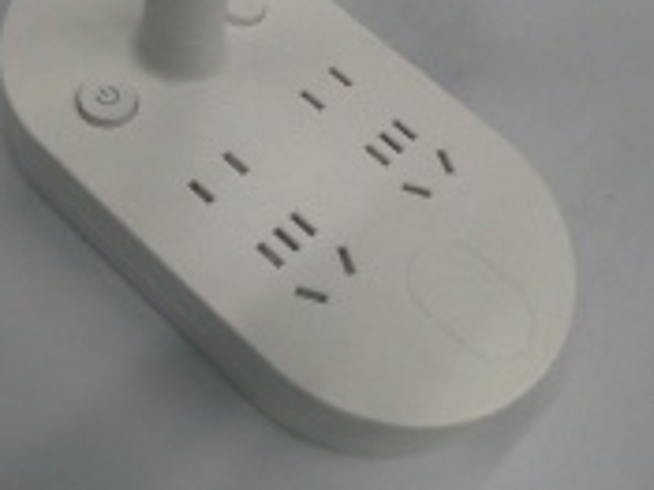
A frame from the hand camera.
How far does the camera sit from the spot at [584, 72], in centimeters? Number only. 29.8
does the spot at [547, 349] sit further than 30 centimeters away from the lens No.
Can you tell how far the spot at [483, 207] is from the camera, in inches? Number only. 8.7
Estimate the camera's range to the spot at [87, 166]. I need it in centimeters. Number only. 20.1
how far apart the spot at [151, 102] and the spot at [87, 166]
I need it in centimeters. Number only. 2.5
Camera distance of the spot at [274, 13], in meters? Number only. 0.234
